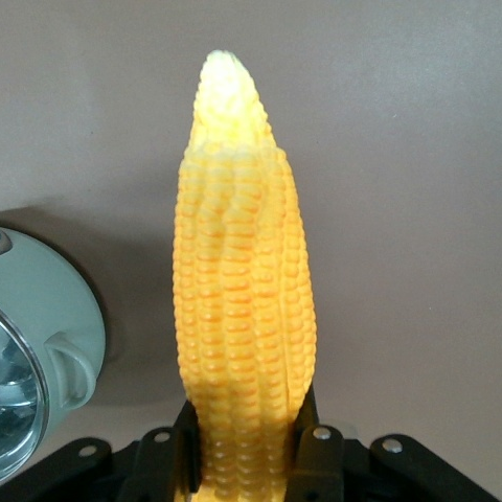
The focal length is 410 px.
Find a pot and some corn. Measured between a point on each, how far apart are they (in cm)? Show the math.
Pot: at (38, 325), depth ≈ 36.1 cm
Corn: at (241, 271), depth ≈ 11.7 cm
Gap across the image ≈ 21.5 cm
Depth gap = 36.1 - 11.7 = 24.4 cm
Distance = sqrt(gap across the image^2 + depth gap^2) = sqrt(21.5^2 + 24.4^2) = 32.5 cm
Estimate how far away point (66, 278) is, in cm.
42.3
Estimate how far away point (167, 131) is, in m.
0.414
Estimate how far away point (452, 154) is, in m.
0.407
